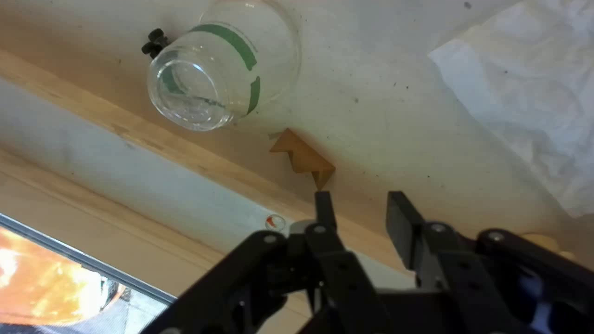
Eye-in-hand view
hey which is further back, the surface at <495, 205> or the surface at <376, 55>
the surface at <495, 205>
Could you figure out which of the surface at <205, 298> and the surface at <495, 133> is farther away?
the surface at <495, 133>
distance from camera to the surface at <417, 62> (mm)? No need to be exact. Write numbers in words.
two hundred sixty-one millimetres
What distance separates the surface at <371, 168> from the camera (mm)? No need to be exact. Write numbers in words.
three hundred twenty-one millimetres
